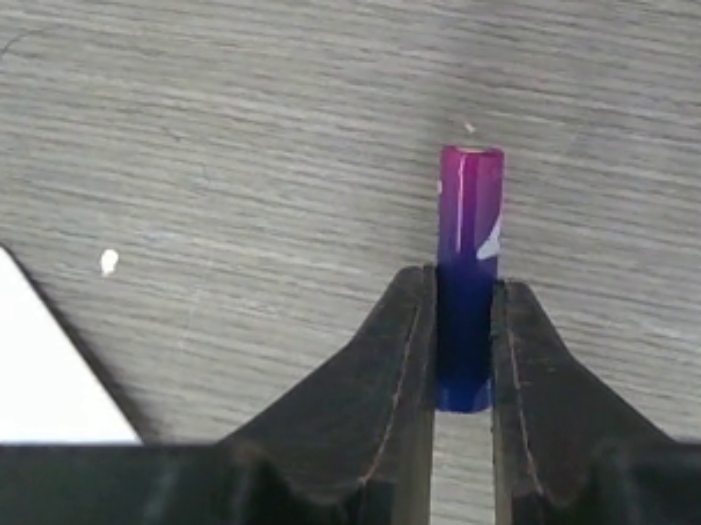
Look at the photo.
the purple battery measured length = 41 mm
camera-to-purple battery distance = 140 mm
